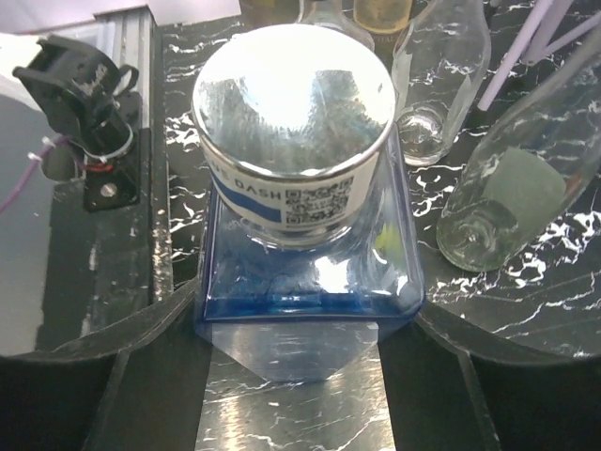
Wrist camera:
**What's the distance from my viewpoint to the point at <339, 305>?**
The range from the camera to the point at <339, 305> is 8.3 cm.

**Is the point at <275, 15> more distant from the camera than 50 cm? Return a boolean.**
false

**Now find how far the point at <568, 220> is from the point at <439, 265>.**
The straight-line distance between the point at <439, 265> and the point at <568, 220> is 15.9 cm.

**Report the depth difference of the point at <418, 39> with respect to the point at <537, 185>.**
The depth of the point at <418, 39> exceeds that of the point at <537, 185> by 7.9 cm.

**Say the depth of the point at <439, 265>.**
From the viewpoint of this photo, the point at <439, 265> is 38.9 cm away.

